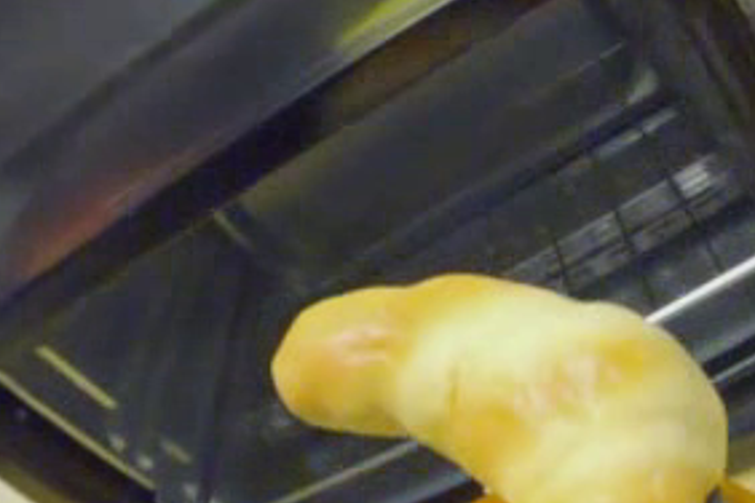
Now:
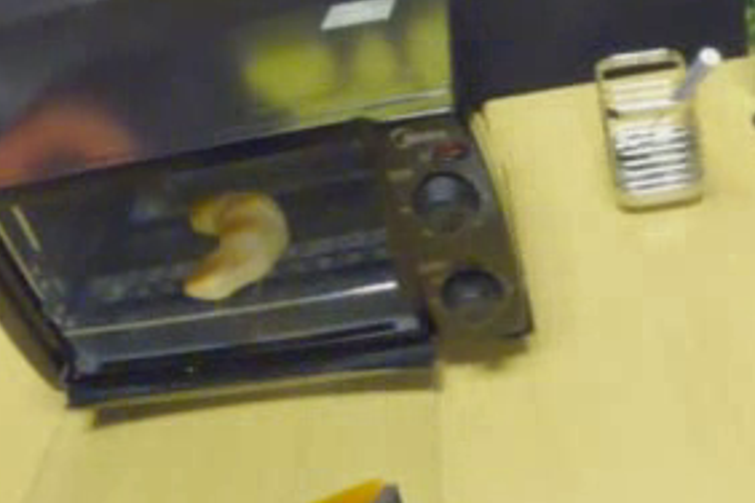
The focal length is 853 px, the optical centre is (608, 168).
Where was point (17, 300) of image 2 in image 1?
[100, 501]
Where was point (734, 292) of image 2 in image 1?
out of view
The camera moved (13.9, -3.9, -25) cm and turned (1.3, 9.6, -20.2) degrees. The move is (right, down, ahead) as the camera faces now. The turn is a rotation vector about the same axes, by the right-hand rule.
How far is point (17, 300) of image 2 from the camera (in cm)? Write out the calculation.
In image 1: (100, 501)
Lens distortion: too large to triangulate
Depth by eye ≈ 46.4 cm
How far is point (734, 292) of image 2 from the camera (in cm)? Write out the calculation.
In image 1: out of view, so can't triangulate
Depth by eye ≈ 58.6 cm
